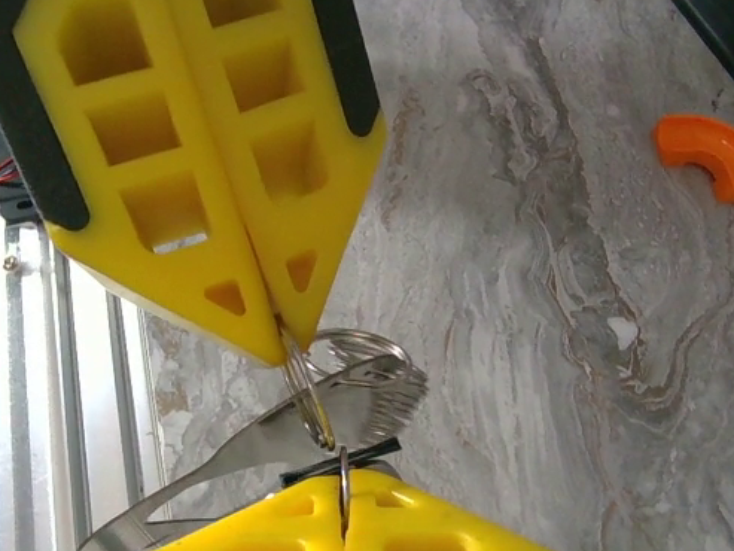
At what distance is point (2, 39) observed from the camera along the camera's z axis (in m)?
0.070

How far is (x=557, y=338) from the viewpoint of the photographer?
0.368 metres

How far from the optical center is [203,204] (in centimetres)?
8.2

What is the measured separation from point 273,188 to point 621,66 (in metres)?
0.461

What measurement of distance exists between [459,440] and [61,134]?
0.302 meters

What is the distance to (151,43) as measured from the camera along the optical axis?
0.076m

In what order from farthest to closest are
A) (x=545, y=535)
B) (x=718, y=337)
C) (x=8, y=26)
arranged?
(x=718, y=337)
(x=545, y=535)
(x=8, y=26)

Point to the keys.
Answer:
(194, 480)

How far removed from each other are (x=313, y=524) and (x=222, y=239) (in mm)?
41

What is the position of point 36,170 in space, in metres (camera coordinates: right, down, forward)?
(-0.043, -0.014, 0.073)

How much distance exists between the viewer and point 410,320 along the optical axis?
366mm

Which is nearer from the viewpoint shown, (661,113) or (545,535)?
(545,535)

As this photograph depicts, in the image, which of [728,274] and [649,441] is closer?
[649,441]

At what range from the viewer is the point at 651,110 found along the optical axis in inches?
17.85

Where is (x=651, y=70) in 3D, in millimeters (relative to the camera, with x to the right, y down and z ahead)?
(225, -162, 472)

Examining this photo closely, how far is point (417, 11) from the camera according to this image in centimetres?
48.1

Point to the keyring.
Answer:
[362,368]

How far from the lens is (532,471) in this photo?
1.093ft

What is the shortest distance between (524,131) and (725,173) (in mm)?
139
